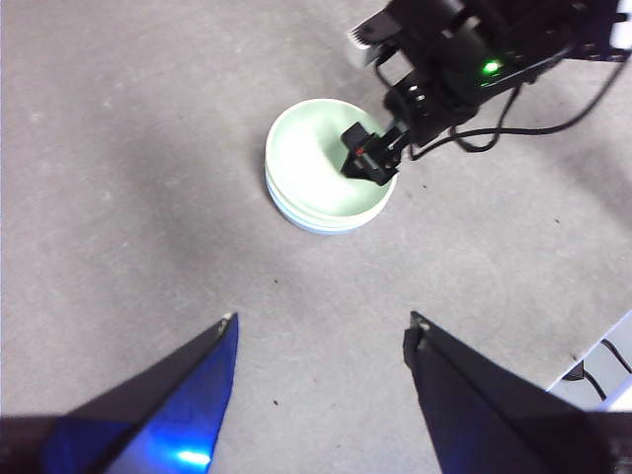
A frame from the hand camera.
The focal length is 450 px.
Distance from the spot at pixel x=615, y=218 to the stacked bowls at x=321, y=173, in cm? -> 36.8 cm.
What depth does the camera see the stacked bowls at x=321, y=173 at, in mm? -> 506 mm.
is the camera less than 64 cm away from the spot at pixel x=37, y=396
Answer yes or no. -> Yes.
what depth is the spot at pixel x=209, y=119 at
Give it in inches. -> 21.9 in.
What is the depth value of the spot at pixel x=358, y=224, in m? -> 0.468 m.
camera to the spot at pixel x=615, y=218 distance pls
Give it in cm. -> 55.5 cm.
